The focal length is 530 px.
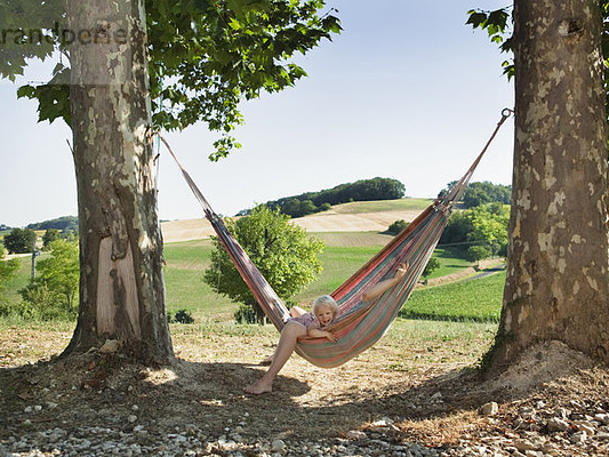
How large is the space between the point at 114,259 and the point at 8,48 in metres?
2.30

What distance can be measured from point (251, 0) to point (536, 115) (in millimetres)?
1895

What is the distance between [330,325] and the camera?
317 cm

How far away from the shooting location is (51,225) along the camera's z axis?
20509mm

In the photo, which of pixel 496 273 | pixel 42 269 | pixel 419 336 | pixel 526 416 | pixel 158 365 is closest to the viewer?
pixel 526 416

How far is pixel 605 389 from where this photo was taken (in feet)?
8.70

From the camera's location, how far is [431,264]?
22.1m

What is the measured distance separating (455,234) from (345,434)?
24.8 meters

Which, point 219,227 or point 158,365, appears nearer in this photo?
point 158,365

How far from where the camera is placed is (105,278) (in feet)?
10.1

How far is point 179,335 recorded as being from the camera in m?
5.35

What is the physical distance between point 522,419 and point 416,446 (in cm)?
60

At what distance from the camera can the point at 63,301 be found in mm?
14745

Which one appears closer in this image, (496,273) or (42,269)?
(42,269)

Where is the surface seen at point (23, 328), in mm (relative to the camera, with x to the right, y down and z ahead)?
(-2856, 1016, 5344)

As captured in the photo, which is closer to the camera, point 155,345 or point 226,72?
point 155,345

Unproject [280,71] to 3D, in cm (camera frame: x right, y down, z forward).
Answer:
(-20, -133, 448)

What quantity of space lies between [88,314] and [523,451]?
2.40m

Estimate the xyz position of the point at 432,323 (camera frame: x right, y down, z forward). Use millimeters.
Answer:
(2096, 1563, 8652)

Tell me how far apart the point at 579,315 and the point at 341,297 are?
4.88 feet

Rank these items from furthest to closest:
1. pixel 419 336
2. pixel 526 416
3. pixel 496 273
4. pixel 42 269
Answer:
1. pixel 496 273
2. pixel 42 269
3. pixel 419 336
4. pixel 526 416

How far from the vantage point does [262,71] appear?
4.40 m

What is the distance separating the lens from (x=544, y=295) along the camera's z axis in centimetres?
288
